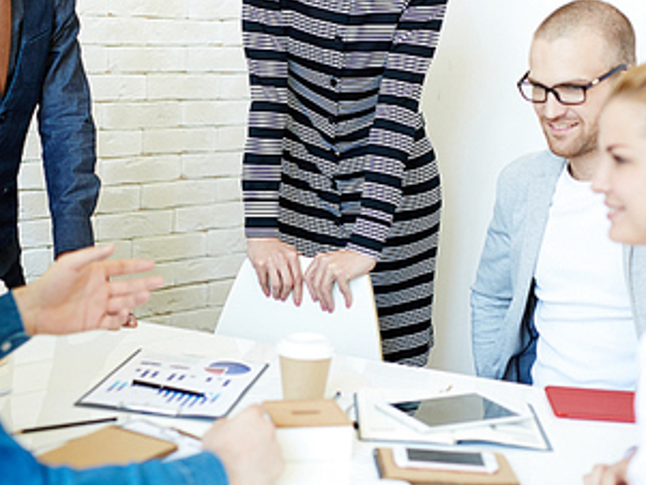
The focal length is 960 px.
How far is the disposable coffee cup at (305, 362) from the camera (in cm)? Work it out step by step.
Edge pixels: (305, 332), (305, 400)
True size across the view: about 10.1 cm
Size in the image = 400 - 332 = 68 px
Depth = focal length * true size / size in the image = 960 * 10.1 / 68 = 142.6 cm
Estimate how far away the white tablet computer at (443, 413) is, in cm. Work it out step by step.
Edge pixels: (381, 408), (523, 418)
True size across the view: about 21.5 cm
Size in the image = sqrt((523 - 381)^2 + (418 - 408)^2) = 142 px
Depth = focal length * true size / size in the image = 960 * 21.5 / 142 = 145.4 cm
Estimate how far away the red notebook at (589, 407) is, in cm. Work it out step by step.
Edge pixels: (548, 401), (633, 407)
True size across the view: about 13.8 cm
Size in the image = sqrt((633 - 548)^2 + (407 - 401)^2) = 85 px
Depth = focal length * true size / size in the image = 960 * 13.8 / 85 = 155.9 cm
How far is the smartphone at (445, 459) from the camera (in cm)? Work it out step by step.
Edge pixels: (394, 456), (497, 463)
True size across the view: about 13.9 cm
Size in the image = sqrt((497 - 394)^2 + (463 - 456)^2) = 103 px
Depth = focal length * true size / size in the image = 960 * 13.9 / 103 = 129.6 cm
